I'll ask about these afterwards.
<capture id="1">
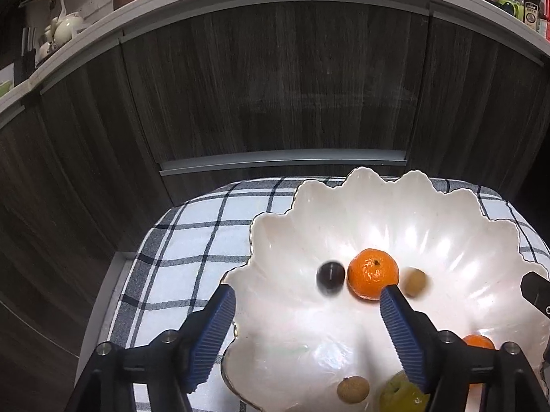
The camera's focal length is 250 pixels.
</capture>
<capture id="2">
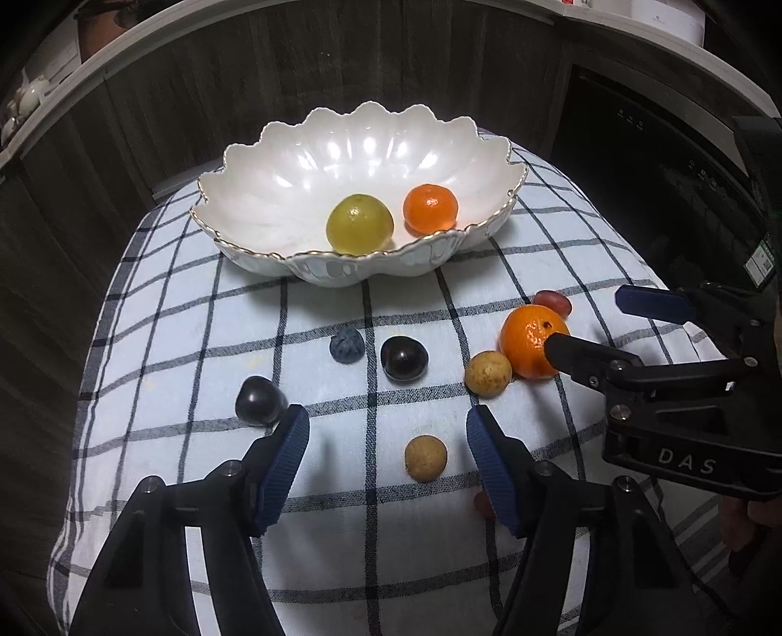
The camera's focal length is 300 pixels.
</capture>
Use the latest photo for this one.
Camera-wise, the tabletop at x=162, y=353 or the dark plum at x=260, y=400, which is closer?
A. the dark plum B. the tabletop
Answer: A. the dark plum
